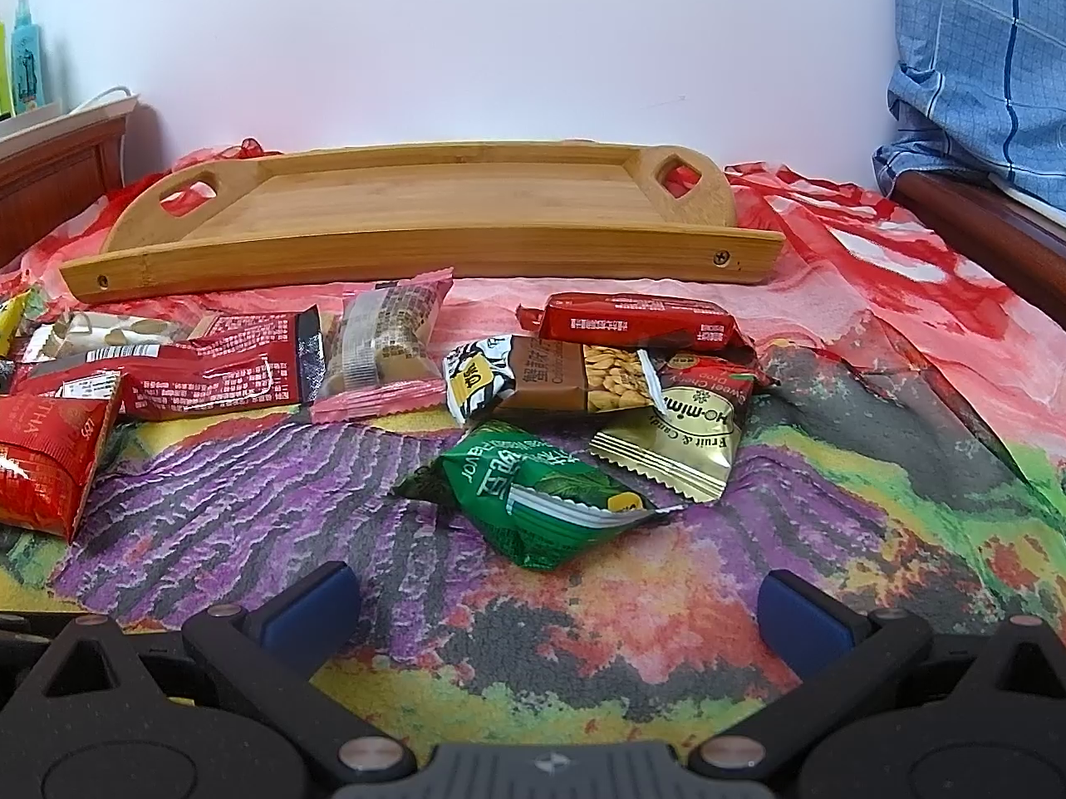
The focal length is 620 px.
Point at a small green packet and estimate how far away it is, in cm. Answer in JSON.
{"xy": [541, 506], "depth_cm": 14.5}
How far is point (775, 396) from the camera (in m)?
0.209
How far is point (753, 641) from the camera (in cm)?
14.3
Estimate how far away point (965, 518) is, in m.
0.167
